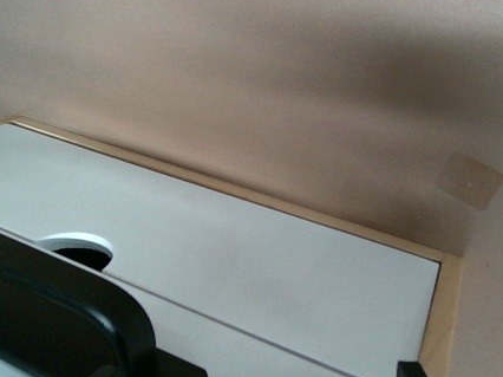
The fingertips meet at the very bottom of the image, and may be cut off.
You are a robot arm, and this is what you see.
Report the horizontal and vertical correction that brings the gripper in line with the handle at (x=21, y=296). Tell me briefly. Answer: Shift 8.5 cm left and 2.7 cm up.
